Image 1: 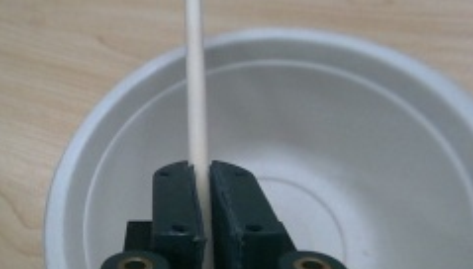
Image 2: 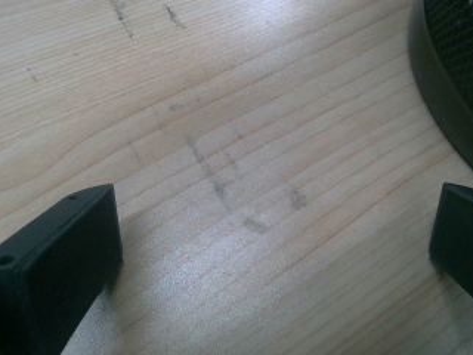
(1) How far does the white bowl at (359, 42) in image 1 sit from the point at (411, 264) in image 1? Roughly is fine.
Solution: 0.07 meters.
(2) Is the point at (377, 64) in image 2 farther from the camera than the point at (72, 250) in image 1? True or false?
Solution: True.
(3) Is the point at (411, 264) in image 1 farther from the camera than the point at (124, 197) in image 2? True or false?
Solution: True.
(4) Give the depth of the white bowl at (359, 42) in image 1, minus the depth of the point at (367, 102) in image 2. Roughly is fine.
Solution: 0.02 meters.
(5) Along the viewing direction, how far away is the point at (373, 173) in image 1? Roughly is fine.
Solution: 0.16 meters.
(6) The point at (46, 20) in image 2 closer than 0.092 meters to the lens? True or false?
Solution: False.
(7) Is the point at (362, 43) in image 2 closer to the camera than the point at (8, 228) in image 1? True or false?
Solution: True.
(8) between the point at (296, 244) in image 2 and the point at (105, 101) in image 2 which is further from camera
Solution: The point at (105, 101) in image 2.
